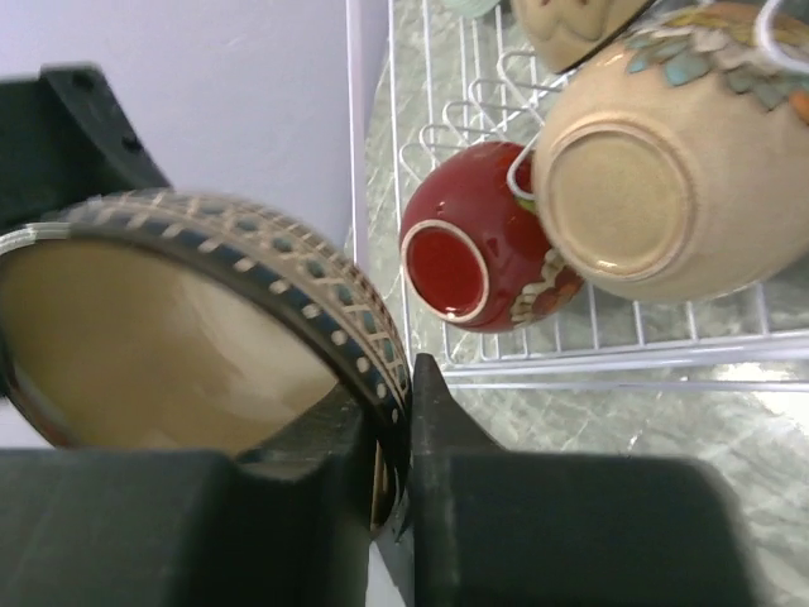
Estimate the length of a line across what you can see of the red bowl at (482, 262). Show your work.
Actual size ≈ 9.8 cm
Edges: (442, 164), (514, 326)
Apparent size = √((514 − 442)² + (326 − 164)²) = 177 px
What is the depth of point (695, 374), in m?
0.25
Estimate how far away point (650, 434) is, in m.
0.28
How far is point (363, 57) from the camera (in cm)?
65.3
